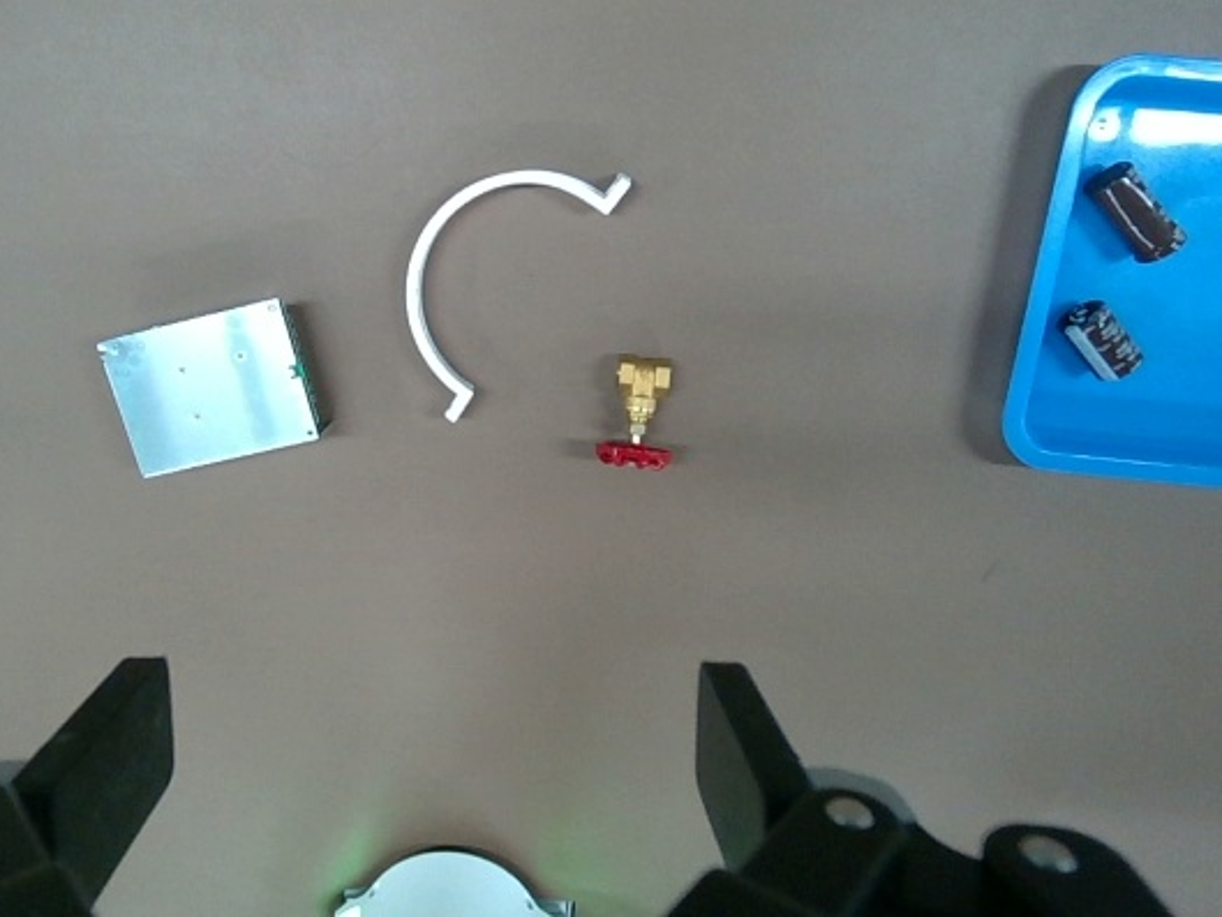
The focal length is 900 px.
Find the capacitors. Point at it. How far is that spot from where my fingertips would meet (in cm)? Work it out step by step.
Where the fingertips would meet: at (434, 710), depth: about 16.4 cm
Capacitors: at (1137, 209), depth: about 55.7 cm
Forward = object depth - fingertip depth = 55.7 - 16.4 = 39.3 cm
Right of the fingertips: about 41.7 cm
Down from the fingertips: about -16.5 cm
Distance = sqrt(forward^2 + right^2 + down^2) = sqrt(39.3^2 + 41.7^2 + (-16.5)^2) = 59.6 cm
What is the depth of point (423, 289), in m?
0.616
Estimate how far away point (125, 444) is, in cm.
65.2
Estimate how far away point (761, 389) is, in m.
0.620
